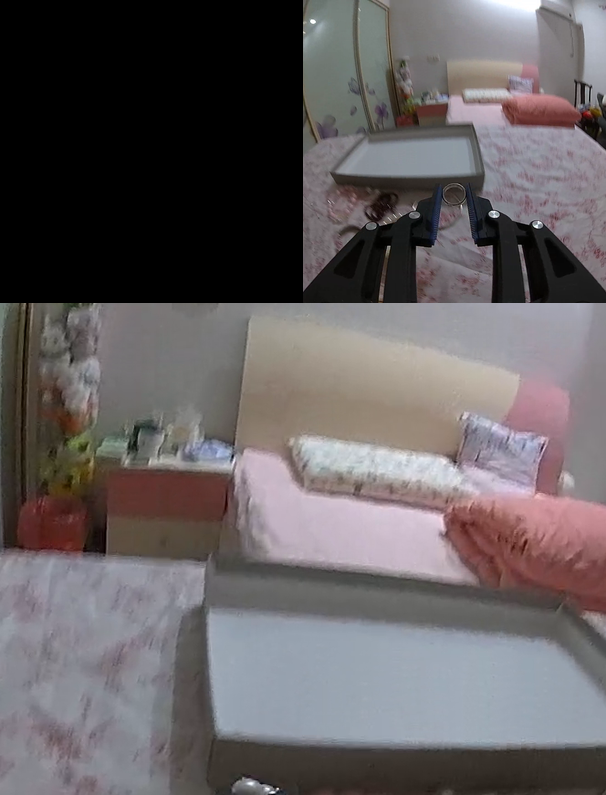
Looking through the camera, the tray near (440, 753) is about 25 cm away.
Looking through the camera, the spot at (28, 601) is about 38 cm away.
Looking through the camera, the spot at (428, 443) is about 232 cm away.
Looking through the camera, the spot at (269, 686) is about 33 cm away.
Looking through the camera, the spot at (379, 455) is about 213 cm away.
